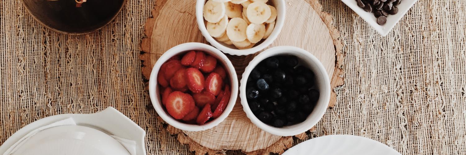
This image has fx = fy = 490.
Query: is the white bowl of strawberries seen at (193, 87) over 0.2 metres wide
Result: Nope.
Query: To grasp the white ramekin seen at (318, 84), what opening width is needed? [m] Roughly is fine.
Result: 0.09
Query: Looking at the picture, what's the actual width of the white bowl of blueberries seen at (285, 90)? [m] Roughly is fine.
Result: 0.09
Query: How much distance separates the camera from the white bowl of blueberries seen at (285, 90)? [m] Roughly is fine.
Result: 0.52
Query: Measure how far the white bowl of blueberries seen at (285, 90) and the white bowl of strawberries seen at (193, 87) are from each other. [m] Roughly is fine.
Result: 0.10
